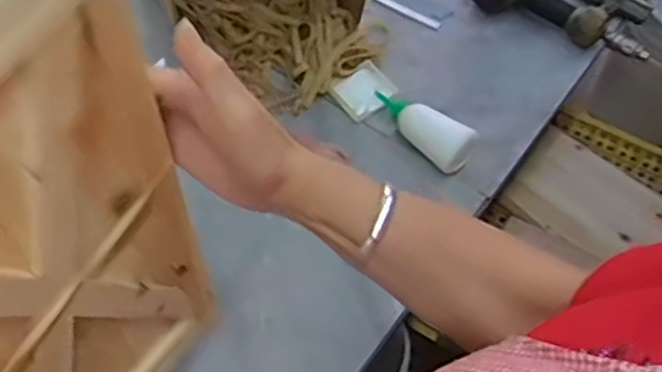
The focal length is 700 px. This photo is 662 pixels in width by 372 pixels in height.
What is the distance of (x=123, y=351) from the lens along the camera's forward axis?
56.5 centimetres

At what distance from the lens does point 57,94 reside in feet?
1.152

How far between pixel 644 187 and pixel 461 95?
0.559 metres

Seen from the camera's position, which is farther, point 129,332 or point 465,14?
point 465,14

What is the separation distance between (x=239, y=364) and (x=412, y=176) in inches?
13.05

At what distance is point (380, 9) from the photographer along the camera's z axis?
1053 millimetres

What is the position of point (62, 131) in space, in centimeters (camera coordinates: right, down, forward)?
(-14.5, -3.0, 36.6)

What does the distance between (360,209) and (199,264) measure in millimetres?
186

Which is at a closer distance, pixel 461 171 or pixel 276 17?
pixel 461 171

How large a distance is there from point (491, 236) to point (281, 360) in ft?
1.409

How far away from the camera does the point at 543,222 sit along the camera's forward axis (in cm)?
130.7

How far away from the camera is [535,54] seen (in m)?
1.012

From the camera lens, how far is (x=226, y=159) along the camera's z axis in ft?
1.379

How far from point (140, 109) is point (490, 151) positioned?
0.602m

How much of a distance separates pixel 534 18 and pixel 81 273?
0.812 metres

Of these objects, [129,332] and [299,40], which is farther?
[299,40]

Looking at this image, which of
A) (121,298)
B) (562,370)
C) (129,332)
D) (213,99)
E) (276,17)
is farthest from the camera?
(276,17)

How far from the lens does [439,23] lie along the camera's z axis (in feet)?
3.459

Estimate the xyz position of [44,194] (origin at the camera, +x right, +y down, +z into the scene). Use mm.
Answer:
(-161, 5, 378)

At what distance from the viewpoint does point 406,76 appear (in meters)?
0.995

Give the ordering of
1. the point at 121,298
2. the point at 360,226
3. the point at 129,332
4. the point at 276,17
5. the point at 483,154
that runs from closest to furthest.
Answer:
the point at 360,226
the point at 121,298
the point at 129,332
the point at 483,154
the point at 276,17

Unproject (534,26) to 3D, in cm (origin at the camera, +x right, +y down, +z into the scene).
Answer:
(29.2, -23.0, 103.6)

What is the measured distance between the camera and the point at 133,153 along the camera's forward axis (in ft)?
1.430
